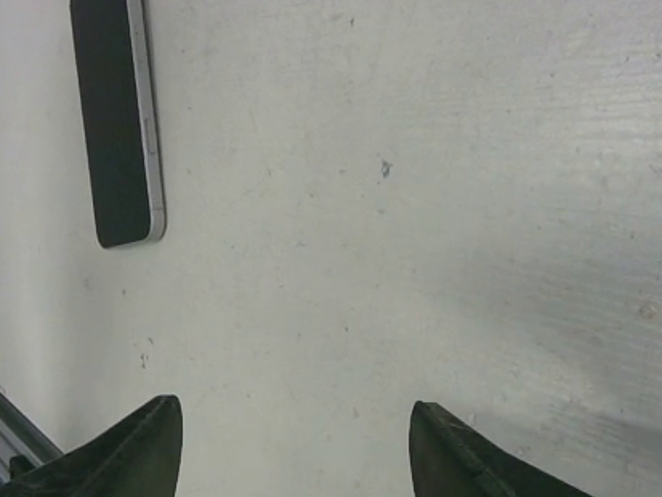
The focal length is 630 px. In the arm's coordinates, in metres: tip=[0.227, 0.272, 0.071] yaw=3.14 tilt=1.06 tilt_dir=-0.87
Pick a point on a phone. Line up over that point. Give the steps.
Phone: at (106, 2)
Spot straight below the gripper: (466, 378)
Error right in the image ≈ -0.211 m
Error up in the image ≈ 0.164 m
Image right, in the arm's axes = (cos(yaw), sin(yaw)) = (cos(3.14), sin(3.14)) = (-1.000, 0.002)
Image up, in the arm's axes = (-sin(yaw), cos(yaw)) = (-0.002, -1.000)
Move = error right · image right + error up · image up = -0.211 · (-1.000, 0.002) + 0.164 · (-0.002, -1.000) = (0.211, -0.164) m
Target = tip + move = (0.227, 0.272) + (0.211, -0.164) = (0.438, 0.108) m
Length of the move = √(0.211² + (-0.164)²) = 0.267 m
Lined up before moving (within 0.02 m)? 0.267 ≥ 0.02, so no
